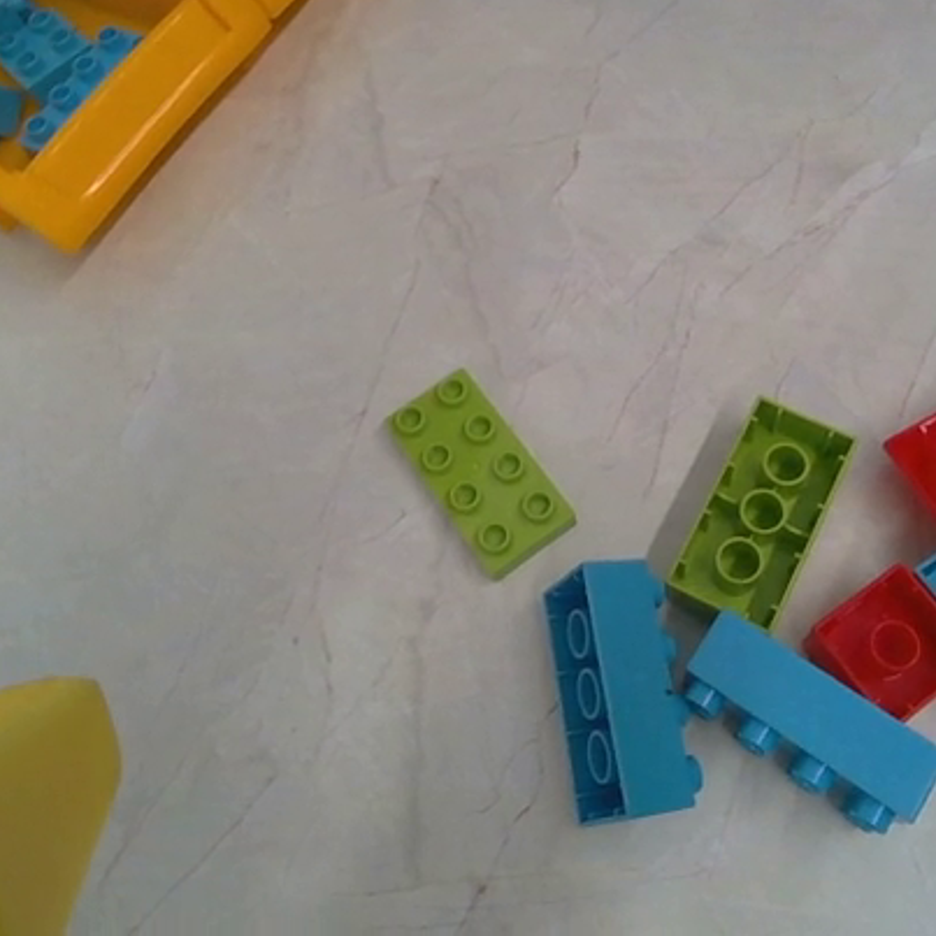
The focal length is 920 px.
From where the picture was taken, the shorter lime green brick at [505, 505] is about 0.28 m away.
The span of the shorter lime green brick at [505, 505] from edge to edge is 0.03 m.
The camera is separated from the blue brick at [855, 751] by 0.22 m.
